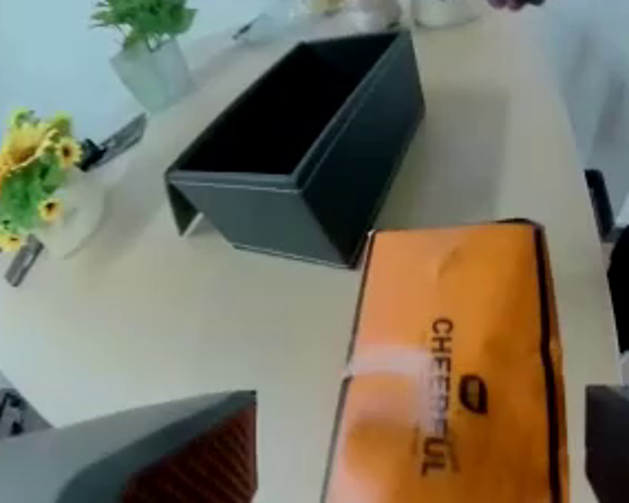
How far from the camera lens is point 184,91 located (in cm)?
69.1

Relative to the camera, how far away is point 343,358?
0.208 meters

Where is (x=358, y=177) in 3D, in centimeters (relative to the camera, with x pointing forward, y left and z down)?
(22.7, -2.9, -5.1)

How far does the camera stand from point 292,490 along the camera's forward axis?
0.176 m

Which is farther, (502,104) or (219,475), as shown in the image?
(502,104)

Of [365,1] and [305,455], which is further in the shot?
[365,1]

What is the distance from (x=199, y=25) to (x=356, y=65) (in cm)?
96.7

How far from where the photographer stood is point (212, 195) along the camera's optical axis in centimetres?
22.9

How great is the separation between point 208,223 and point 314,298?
165mm

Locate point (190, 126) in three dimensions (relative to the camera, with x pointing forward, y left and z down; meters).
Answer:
(0.541, 0.208, -0.198)

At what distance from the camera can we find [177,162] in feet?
0.829

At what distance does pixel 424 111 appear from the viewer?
31.9cm

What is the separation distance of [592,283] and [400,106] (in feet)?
0.684

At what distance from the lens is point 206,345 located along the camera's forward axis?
263mm

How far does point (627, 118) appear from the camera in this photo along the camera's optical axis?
60.8 centimetres

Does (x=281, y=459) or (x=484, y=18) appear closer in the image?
(x=281, y=459)

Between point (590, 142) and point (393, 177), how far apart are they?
1.035m

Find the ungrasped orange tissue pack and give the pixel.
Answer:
(453, 384)
